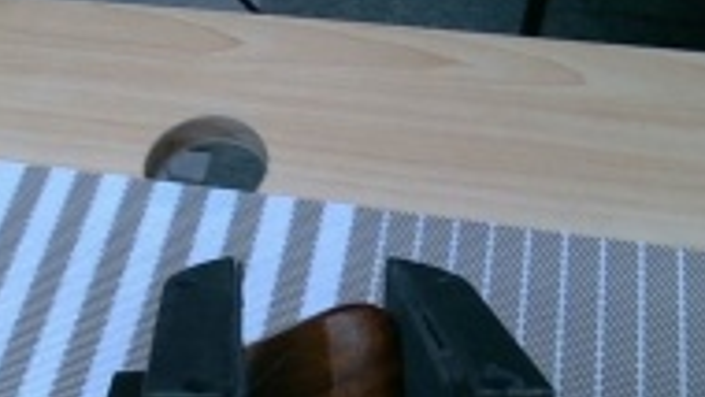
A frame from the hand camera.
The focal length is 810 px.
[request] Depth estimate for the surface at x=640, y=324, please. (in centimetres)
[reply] Roughly 28.2 cm.
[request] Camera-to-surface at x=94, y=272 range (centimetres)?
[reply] Roughly 29.1 cm.
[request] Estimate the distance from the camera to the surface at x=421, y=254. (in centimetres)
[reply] Roughly 29.7 cm.
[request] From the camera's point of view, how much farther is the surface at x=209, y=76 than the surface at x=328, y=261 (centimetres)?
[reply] Roughly 5.2 cm.
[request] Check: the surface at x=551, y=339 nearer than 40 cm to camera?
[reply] Yep.
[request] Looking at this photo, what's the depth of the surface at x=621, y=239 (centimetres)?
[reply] Roughly 30.2 cm.
